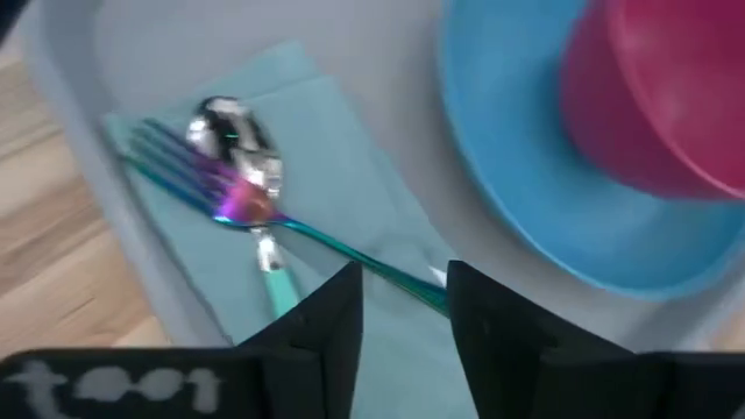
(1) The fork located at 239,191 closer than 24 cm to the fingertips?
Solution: Yes
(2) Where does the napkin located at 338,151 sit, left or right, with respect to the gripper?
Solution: Left
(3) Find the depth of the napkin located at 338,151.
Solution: 20.4 cm
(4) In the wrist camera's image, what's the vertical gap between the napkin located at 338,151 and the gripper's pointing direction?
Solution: Up by 1.7 cm
